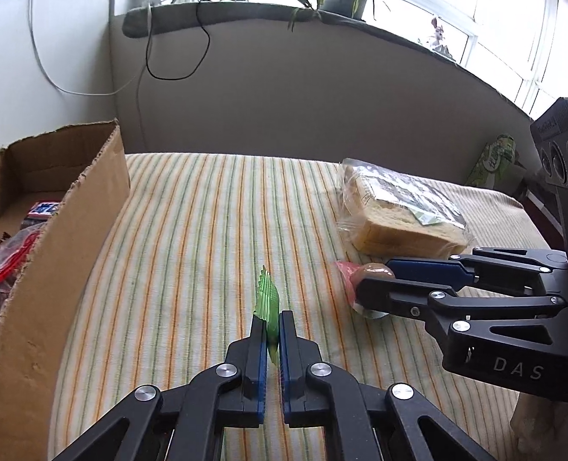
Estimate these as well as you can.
* **depth at the spot at pixel (226, 193):** 21.2 centimeters
* **depth at the spot at pixel (197, 350):** 12.1 centimeters
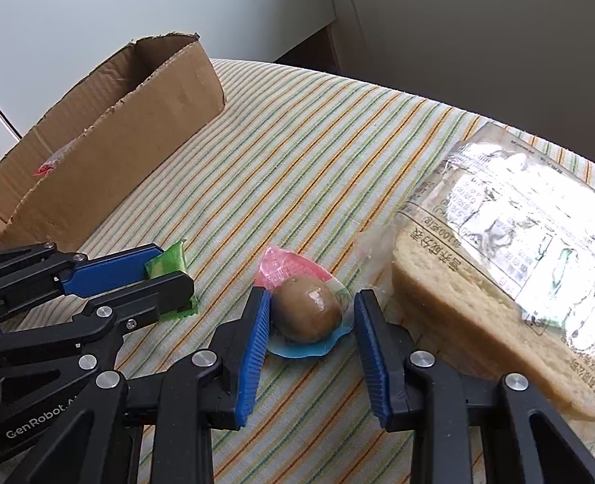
* **depth at the spot at pixel (290, 88):** 22.5 centimeters
* **depth at the spot at pixel (155, 220):** 19.1 centimeters
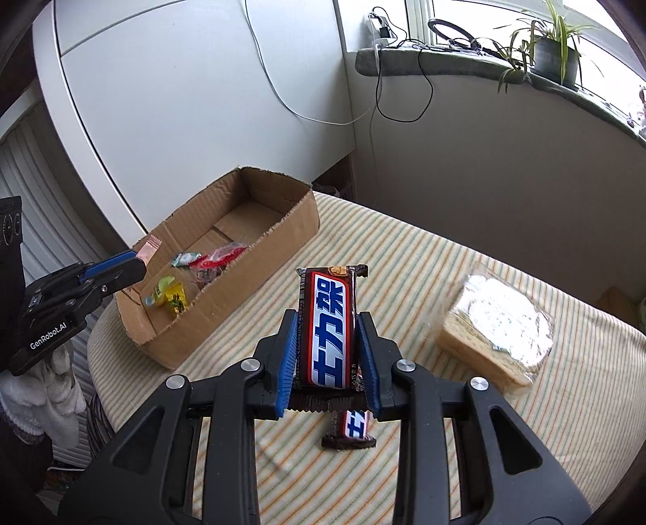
* **depth at the spot at pixel (195, 257):** 31.5 centimeters
* **depth at the spot at pixel (515, 278):** 22.1 centimeters
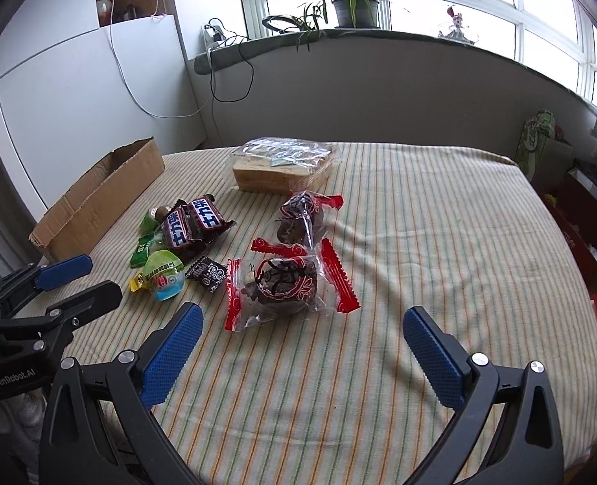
* **depth at the spot at pixel (253, 43):** 52.7 centimeters
* **depth at the spot at pixel (351, 274):** 18.0 centimeters
